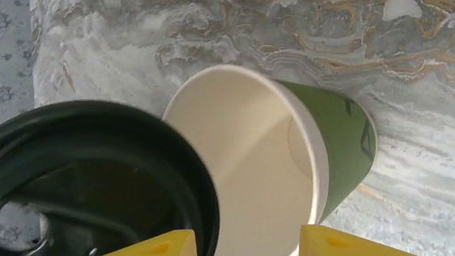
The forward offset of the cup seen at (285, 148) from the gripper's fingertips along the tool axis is 14.3 cm.
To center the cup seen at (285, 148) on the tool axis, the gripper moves 2.9 cm to the right and 5.8 cm down.
